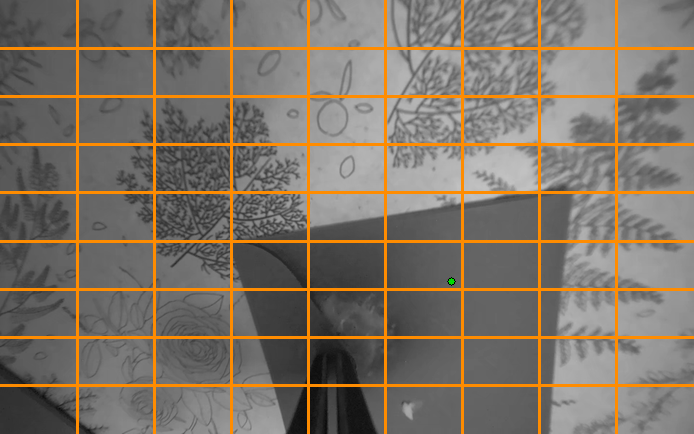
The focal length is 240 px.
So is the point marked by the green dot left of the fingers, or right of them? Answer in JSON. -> {"answer": "right"}
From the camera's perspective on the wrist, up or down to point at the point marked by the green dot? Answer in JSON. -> {"answer": "up"}
